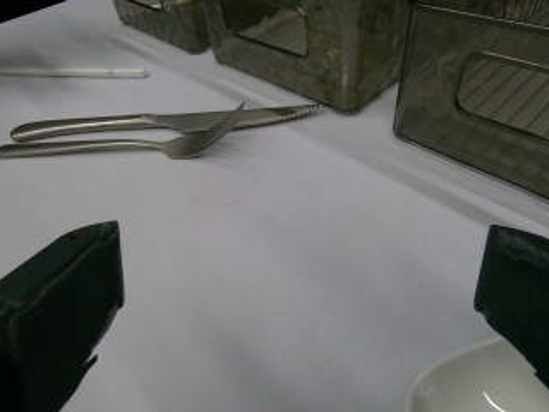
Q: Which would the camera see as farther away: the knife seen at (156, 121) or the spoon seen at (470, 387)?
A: knife
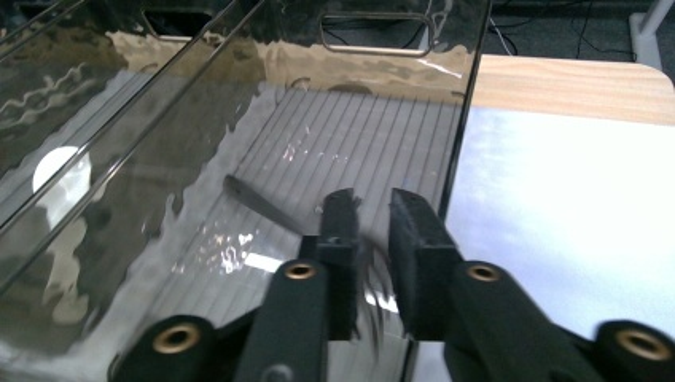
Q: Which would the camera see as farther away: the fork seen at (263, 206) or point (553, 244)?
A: fork seen at (263, 206)
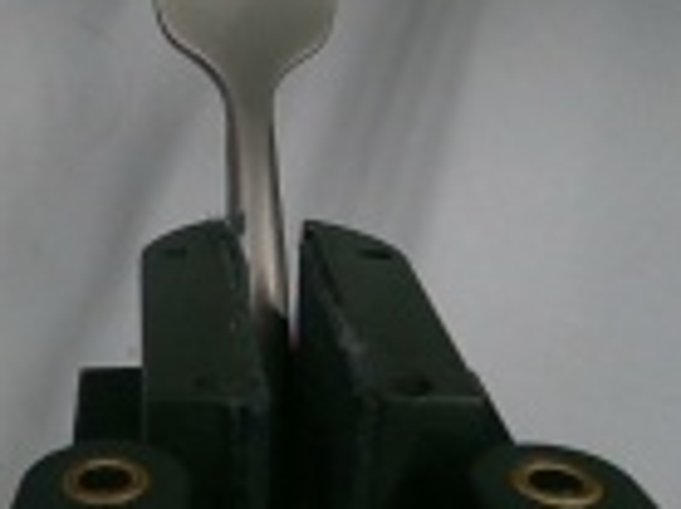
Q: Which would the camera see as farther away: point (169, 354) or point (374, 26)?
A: point (374, 26)
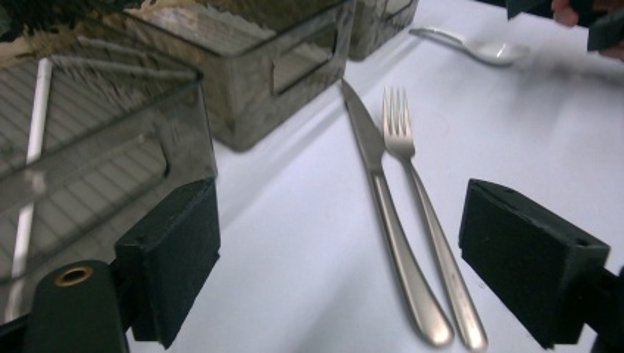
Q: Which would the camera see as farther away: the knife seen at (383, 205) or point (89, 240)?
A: knife seen at (383, 205)
